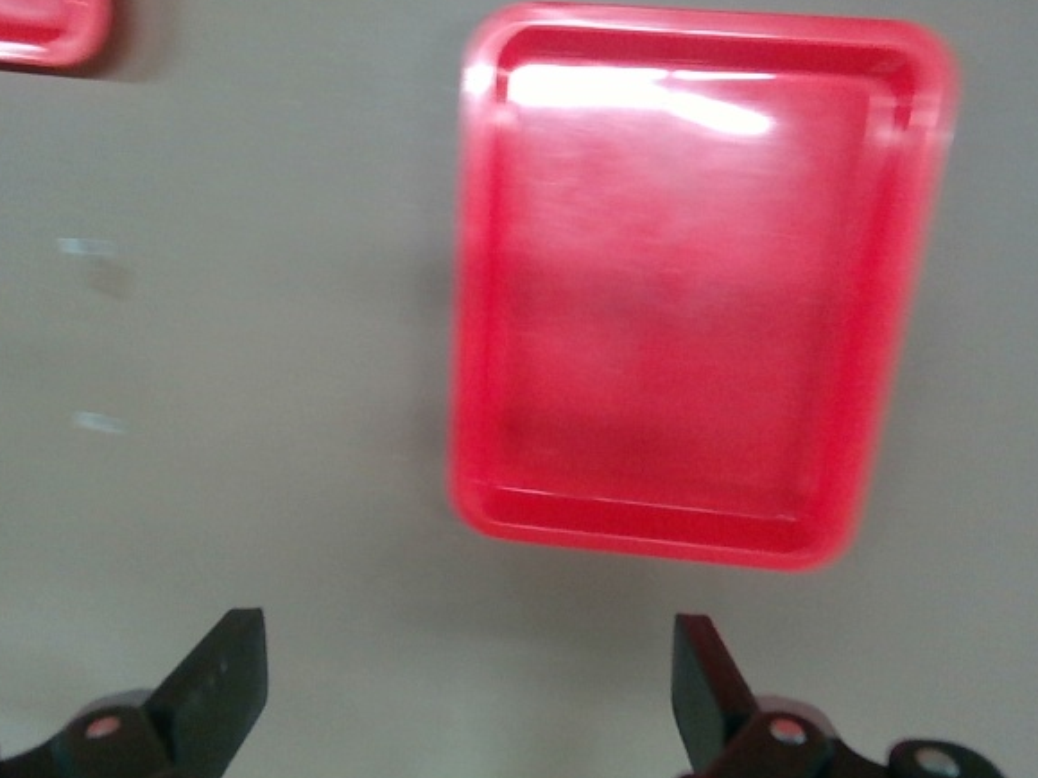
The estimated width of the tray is 27.8 centimeters.
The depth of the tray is 44.2 centimeters.
